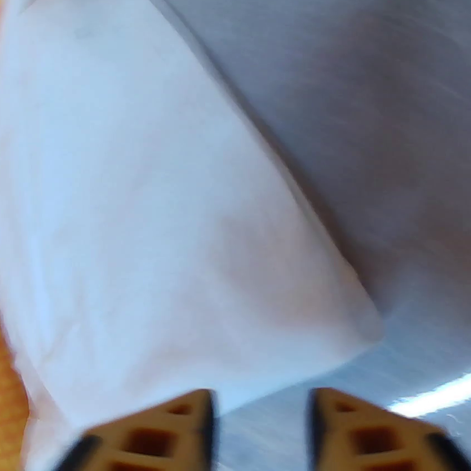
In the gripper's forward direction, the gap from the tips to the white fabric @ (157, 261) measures 8.4 centimeters.
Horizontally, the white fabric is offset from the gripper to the left.
